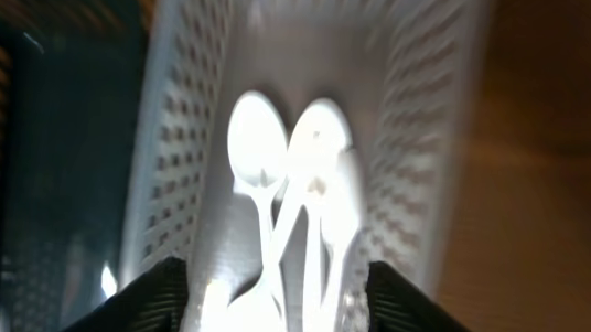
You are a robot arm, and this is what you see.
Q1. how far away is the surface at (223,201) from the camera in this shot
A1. Its depth is about 22.9 cm.

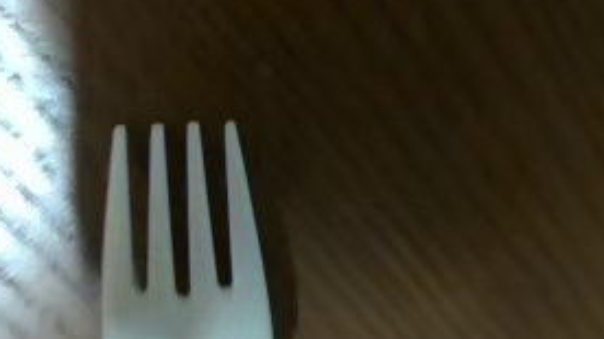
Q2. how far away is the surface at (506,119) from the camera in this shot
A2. Its depth is about 10.6 cm.

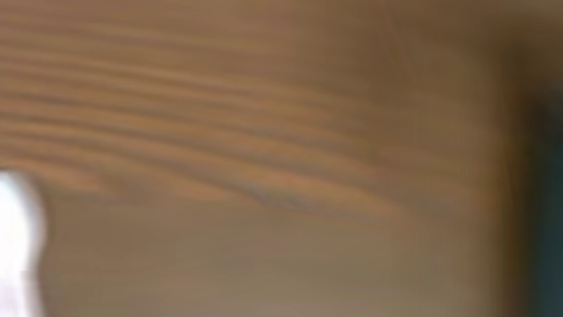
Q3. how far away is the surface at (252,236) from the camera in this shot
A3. Its depth is about 34.3 cm.

